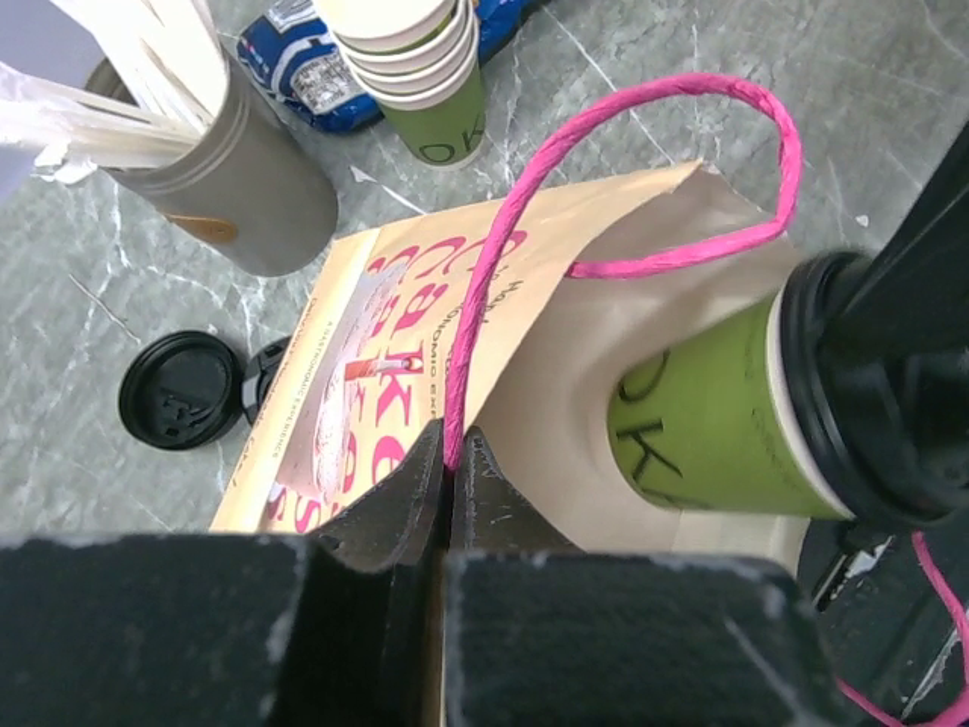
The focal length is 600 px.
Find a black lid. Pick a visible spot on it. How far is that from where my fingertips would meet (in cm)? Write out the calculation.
Where the fingertips would meet: at (458, 437), depth ~ 14.9 cm
Black lid: at (179, 402), depth ~ 45.0 cm
Ahead = object depth - fingertip depth = 45.0 - 14.9 = 30.1 cm
Right of the fingertips ~ -22.6 cm
Down from the fingertips ~ 0.9 cm
Total distance = sqrt(ahead**2 + right**2 + down**2) = sqrt(30.1**2 + (-22.6)**2 + 0.9**2) = 37.7 cm
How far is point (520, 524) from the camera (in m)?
0.08
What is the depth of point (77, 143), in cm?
29.2
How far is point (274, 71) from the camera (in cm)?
48.4
